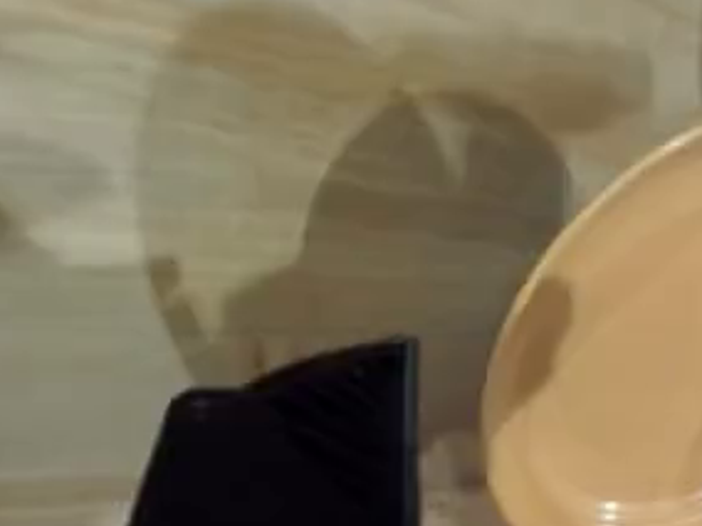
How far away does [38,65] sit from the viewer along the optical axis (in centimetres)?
28.3

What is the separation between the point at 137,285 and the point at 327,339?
80mm

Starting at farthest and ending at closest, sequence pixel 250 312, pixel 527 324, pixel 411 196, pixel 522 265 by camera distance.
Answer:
pixel 522 265 → pixel 411 196 → pixel 250 312 → pixel 527 324

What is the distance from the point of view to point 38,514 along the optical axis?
290 millimetres

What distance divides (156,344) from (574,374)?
14.0cm

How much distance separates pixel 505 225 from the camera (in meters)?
0.41

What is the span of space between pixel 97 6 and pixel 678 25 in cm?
31.7

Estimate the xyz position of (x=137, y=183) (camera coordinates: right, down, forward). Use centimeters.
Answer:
(-7.0, -2.6, 30.3)

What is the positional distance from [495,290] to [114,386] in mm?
178

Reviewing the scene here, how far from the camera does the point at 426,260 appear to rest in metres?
0.38

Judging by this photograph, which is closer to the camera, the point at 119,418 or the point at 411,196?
the point at 119,418

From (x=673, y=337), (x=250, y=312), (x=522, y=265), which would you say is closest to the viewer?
(x=673, y=337)

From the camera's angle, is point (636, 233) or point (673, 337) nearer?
point (636, 233)

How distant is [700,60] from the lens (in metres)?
0.49

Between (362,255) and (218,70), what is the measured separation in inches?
3.57

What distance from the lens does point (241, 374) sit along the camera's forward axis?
33.0 cm

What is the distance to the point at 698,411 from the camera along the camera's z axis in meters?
0.30

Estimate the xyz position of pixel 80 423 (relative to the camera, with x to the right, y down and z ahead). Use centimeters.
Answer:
(-8.6, 5.2, 29.6)

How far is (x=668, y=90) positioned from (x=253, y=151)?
25.7 cm

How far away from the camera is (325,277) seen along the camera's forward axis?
34.9 centimetres

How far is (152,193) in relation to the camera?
1.004 ft

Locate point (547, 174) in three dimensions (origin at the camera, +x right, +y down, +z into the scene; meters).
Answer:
(0.093, -0.042, 0.420)

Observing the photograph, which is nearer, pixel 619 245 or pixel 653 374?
pixel 619 245
